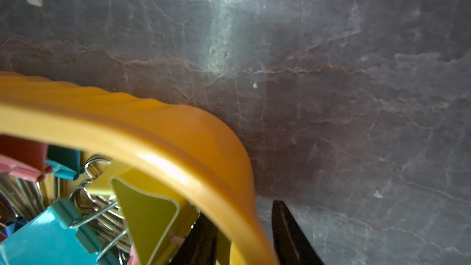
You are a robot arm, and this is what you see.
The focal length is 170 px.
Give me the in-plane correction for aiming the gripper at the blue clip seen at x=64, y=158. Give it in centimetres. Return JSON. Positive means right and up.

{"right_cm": -10.6, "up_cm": 2.0}

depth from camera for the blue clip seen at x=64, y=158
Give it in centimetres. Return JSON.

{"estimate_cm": 10.2}

